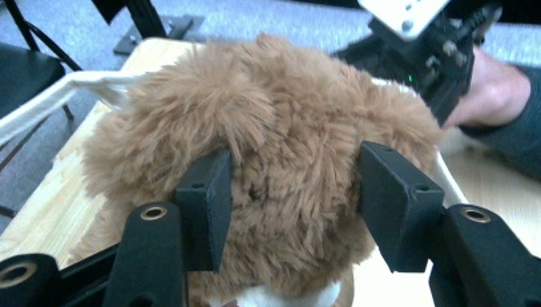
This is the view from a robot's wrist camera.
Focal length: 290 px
**How far would I have to move to get from the surface at (511,223) to the surface at (452,245) in a straight line? A rough figure will do.**
I'd say 32 cm.

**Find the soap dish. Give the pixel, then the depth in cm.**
I don't see the soap dish anywhere in the frame.

**What's the 3D distance the plush toy at (287,154) to the surface at (32,44)? A rough figure will do.**
Roughly 100 cm.

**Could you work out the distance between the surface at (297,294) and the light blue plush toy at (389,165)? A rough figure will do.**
This image doesn't seem to have a light blue plush toy in it.

